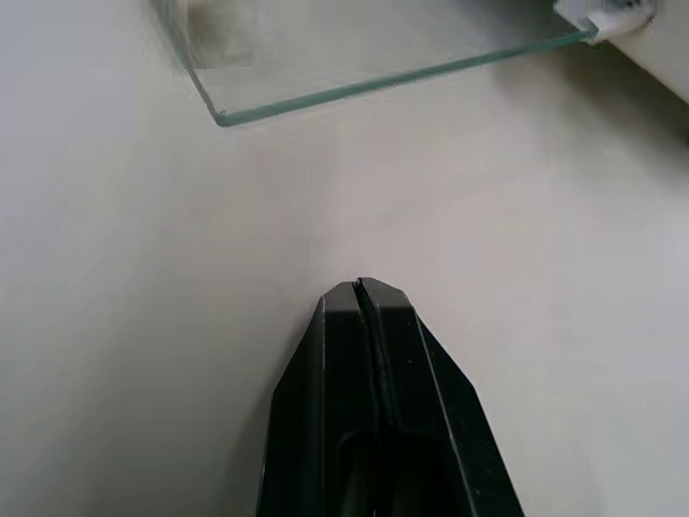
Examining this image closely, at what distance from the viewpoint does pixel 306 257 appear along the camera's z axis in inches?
4.13

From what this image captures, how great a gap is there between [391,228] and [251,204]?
1.46 inches

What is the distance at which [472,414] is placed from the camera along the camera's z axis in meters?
0.061

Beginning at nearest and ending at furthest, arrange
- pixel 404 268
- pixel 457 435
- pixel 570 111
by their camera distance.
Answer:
pixel 457 435
pixel 404 268
pixel 570 111

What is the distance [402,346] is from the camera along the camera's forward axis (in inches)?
2.70

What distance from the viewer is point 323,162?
0.391ft

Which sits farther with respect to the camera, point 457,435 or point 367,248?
point 367,248

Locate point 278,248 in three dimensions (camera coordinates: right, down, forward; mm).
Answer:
(-15, -2, 105)

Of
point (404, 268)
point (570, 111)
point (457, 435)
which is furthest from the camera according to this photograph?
point (570, 111)

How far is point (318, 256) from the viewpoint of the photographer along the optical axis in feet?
0.346

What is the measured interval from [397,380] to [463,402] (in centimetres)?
1.0

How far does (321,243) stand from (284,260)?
0.010 m

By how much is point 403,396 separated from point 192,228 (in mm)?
69

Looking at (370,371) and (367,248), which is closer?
(370,371)

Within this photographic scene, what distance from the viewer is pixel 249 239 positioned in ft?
0.346

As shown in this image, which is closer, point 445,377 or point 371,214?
point 445,377

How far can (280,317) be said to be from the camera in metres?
0.096

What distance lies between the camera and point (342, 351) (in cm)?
6.7

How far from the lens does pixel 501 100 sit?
14.3 cm

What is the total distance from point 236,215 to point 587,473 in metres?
0.099

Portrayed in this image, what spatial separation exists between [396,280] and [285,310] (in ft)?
0.092

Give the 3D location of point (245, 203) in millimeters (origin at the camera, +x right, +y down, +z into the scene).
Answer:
(-24, -14, 110)

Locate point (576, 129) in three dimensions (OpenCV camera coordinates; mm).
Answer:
(80, -44, 143)
